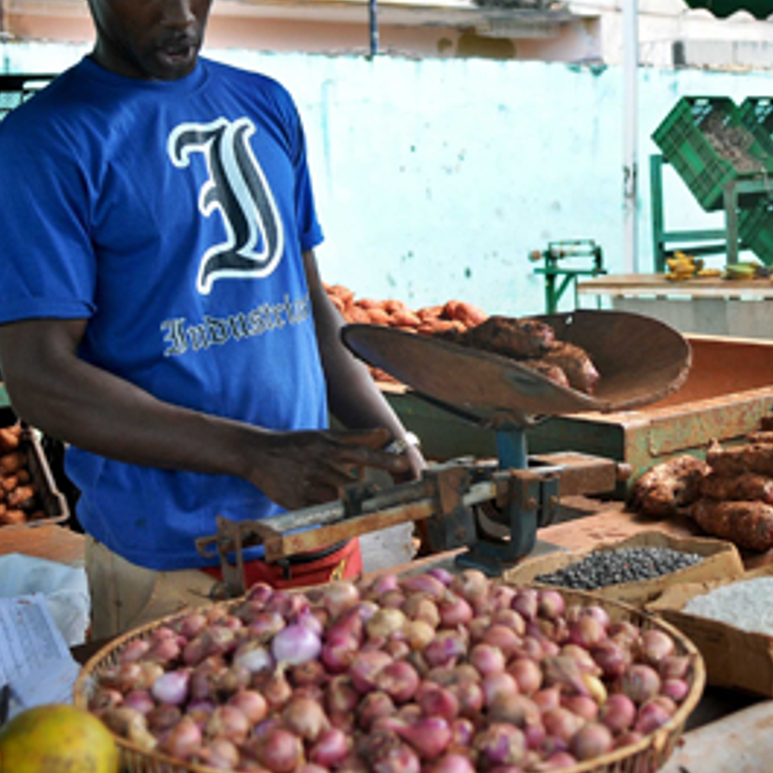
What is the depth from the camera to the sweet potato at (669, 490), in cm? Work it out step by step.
Edge pixels: (631, 506), (708, 467)
Real span across the view ~ 24.2 cm
Apparent span = sqrt((708 - 631)**2 + (506 - 467)**2) = 86 px
Focal length ~ 1240 px
Distance = focal length * real span / apparent span = 1240 * 24.2 / 86 = 348.9 cm
